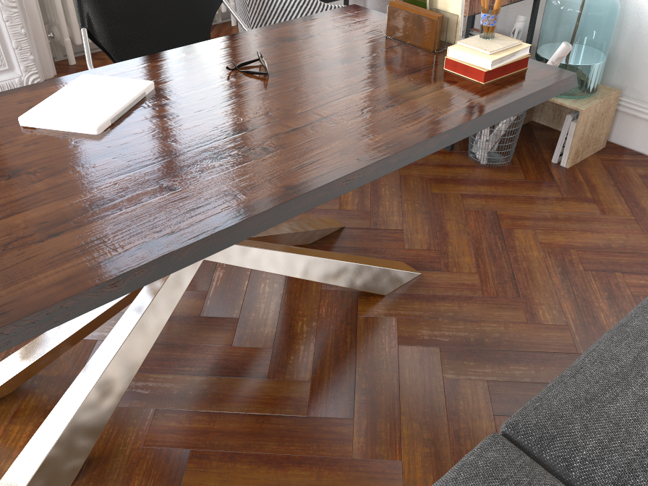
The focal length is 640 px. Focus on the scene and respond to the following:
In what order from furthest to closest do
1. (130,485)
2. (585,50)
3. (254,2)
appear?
(254,2)
(585,50)
(130,485)

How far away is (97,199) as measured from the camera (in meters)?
1.37

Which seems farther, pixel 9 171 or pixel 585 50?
pixel 585 50

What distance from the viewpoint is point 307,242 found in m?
2.50

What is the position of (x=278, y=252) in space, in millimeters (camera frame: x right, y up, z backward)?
(-146, -31, -2044)

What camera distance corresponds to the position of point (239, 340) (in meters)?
2.09

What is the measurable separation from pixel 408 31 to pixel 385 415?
1256 mm

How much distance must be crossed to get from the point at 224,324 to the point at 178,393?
0.32 m

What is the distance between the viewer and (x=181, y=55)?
82.6 inches

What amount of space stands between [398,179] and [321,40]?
0.90 meters

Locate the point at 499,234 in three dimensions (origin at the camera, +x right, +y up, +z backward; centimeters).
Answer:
(71, 3, -259)

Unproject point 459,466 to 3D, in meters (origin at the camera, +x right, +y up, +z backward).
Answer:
(0.28, -0.46, -1.29)

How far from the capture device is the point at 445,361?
2.01 metres

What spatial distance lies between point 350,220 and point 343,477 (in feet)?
4.02

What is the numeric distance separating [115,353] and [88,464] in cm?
30

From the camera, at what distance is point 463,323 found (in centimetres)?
216

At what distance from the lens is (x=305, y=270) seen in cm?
210

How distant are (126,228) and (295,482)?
0.82 meters

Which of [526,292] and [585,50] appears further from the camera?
[585,50]

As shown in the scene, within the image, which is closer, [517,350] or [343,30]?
[517,350]

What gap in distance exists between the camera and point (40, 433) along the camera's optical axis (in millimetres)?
1672

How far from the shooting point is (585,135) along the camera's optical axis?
300 cm

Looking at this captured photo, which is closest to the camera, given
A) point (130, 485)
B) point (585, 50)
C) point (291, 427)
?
point (130, 485)
